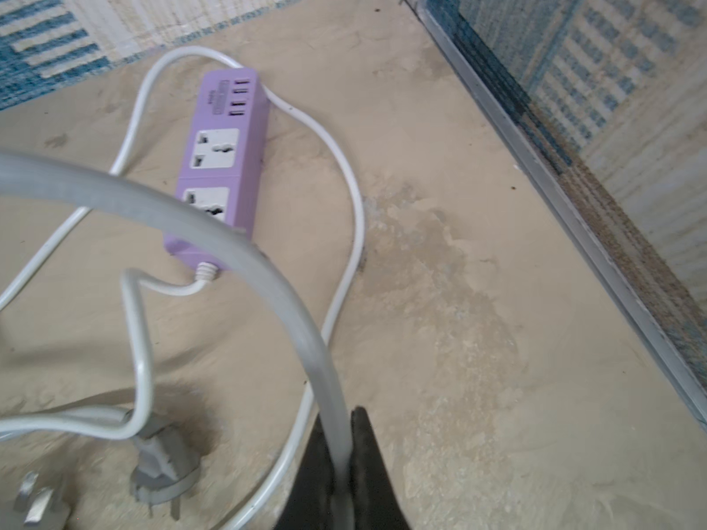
measured distance the spot at (493,386) to the spot at (480,89) (centimeters)	29
camera depth of the spot at (493,386) (centimeters)	19
depth of the spot at (315,468) (centimeters)	7
closer one (the spot at (20,51), the spot at (262,459))	spot at (262,459)
the spot at (480,89) vs the spot at (360,374) nearer	spot at (360,374)
true distance the spot at (360,374) to the spot at (20,51) (centimeters)	44
